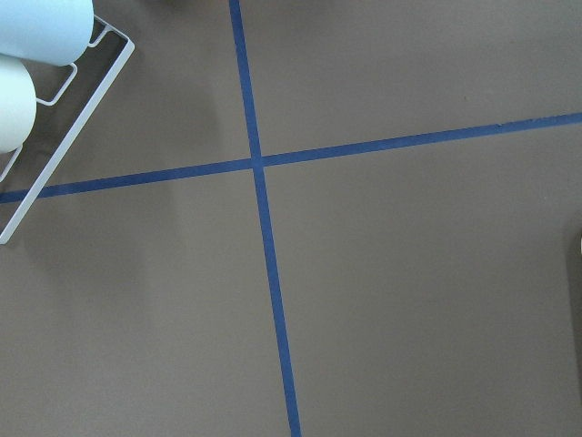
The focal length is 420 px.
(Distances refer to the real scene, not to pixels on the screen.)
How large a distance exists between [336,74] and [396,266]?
19.2cm

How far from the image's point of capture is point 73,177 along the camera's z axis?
1.308ft

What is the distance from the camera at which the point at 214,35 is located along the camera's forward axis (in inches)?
15.85

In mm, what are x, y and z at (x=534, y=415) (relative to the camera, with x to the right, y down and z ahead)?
(233, 186, 403)

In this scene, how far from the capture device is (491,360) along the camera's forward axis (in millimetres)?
403

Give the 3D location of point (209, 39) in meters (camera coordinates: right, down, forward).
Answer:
(-0.078, -0.173, 0.403)

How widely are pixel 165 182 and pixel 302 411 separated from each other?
0.25m

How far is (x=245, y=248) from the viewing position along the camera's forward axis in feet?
1.31

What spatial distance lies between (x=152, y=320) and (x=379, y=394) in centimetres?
22.6

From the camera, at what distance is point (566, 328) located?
404 millimetres

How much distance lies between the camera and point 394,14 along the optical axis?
0.41 m

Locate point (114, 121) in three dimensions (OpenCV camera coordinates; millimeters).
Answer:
(-168, -94, 400)

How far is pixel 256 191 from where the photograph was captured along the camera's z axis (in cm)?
40.2

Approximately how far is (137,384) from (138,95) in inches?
10.74

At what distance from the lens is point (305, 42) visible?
1.326ft

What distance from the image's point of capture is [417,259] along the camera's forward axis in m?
0.40

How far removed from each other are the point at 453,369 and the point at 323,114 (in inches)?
10.72

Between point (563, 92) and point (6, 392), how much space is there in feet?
1.98
